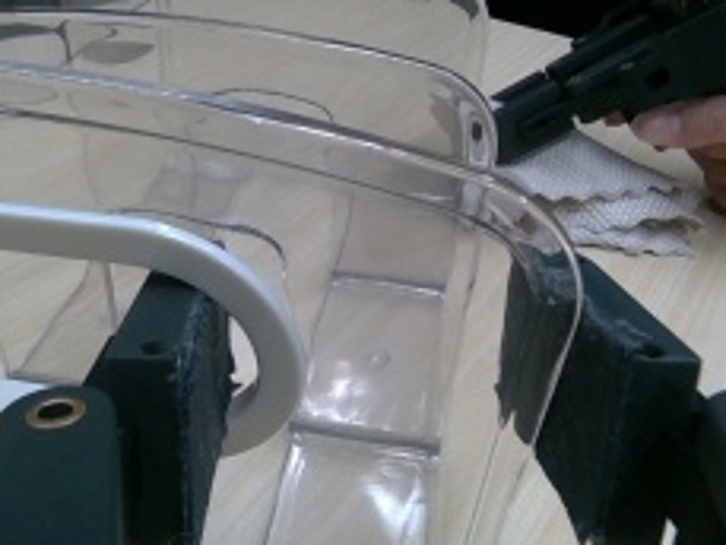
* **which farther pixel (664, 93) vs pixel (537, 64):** pixel (537, 64)
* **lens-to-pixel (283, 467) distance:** 20.9cm
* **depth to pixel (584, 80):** 28.9cm
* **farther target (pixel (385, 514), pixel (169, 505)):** pixel (385, 514)
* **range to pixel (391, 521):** 19.9cm
